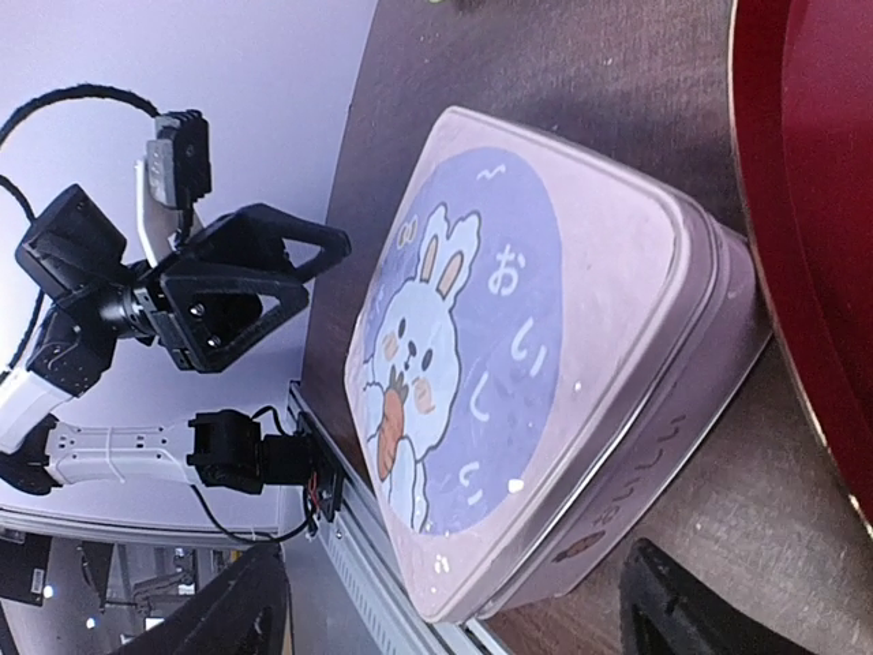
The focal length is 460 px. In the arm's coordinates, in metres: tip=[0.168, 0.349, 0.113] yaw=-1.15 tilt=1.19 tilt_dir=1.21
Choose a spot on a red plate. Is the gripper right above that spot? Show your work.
Red plate: pixel (801, 71)
Spot straight below the gripper: (699, 514)
Gap right in the image: about 0.082 m
Gap up in the image: about 0.140 m
Image right, in the arm's axes = (cos(yaw), sin(yaw)) = (cos(-1.15), sin(-1.15)) = (0.408, -0.913)
Image up, in the arm's axes = (-sin(yaw), cos(yaw)) = (0.913, 0.408)
Move = gap right * image right + gap up * image up = 0.082 * (0.408, -0.913) + 0.140 * (0.913, 0.408) = (0.161, -0.018) m
Target = tip + move = (0.168, 0.349) + (0.161, -0.018) = (0.329, 0.331) m
Distance to move = sqrt(0.161^2 + (-0.018)^2) = 0.162 m
Lined up (within 0.02 m)? 0.162 >= 0.02, so no
